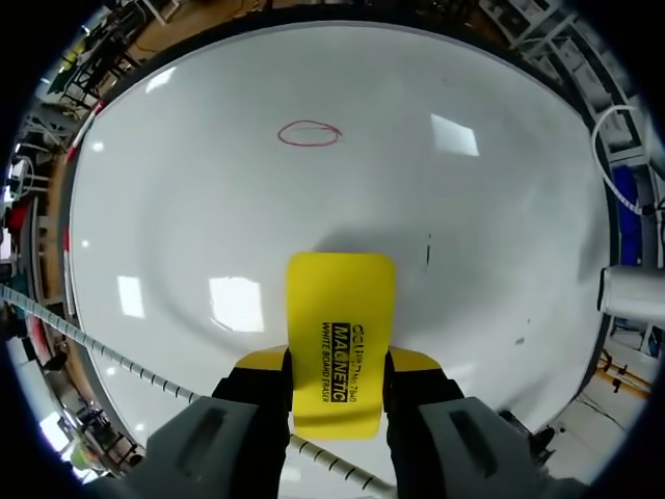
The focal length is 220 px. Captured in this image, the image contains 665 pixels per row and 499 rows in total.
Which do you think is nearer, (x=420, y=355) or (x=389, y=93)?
(x=420, y=355)

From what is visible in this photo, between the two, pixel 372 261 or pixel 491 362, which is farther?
pixel 491 362

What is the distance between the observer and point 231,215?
134 millimetres

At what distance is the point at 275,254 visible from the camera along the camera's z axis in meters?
0.136

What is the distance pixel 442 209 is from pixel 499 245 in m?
0.061

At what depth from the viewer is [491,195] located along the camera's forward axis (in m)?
0.138

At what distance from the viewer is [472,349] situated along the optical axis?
0.469ft

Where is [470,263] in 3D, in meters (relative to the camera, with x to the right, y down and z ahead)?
(0.097, 0.007, 0.139)

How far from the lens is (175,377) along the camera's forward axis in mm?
137

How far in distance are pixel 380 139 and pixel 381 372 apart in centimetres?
14.1

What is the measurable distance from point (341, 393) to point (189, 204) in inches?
6.22

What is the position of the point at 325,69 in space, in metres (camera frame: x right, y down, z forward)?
(-0.010, -0.149, 0.129)

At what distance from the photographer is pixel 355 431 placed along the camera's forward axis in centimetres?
8.8

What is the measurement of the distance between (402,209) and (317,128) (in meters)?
0.080

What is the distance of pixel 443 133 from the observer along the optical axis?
0.134m

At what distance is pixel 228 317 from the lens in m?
0.136

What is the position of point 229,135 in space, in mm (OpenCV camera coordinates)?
(-81, -88, 131)

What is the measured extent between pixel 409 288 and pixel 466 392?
12.5cm

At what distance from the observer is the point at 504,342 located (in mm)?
144

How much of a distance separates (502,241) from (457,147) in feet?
0.271

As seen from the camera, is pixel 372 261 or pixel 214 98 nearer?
pixel 372 261
